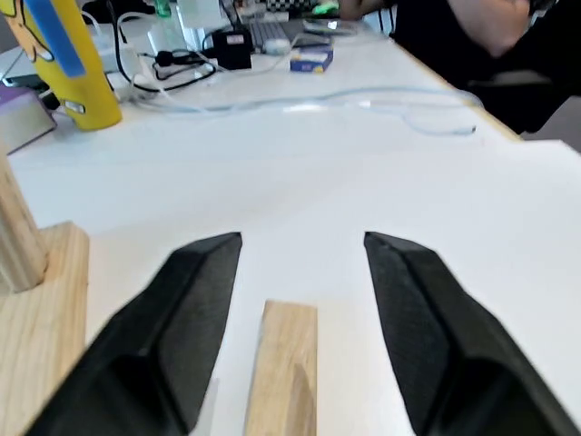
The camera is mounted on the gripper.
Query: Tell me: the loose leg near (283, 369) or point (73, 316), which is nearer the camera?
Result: loose leg near (283, 369)
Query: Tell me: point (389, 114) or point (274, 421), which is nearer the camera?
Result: point (274, 421)
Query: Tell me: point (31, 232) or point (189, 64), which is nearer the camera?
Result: point (31, 232)
